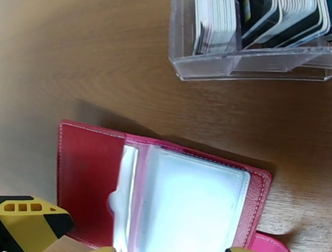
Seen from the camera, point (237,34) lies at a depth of 91 mm.
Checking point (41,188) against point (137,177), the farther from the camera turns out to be point (41,188).
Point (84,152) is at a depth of 177 mm.
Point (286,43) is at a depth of 91 mm.
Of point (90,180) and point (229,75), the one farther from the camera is point (90,180).
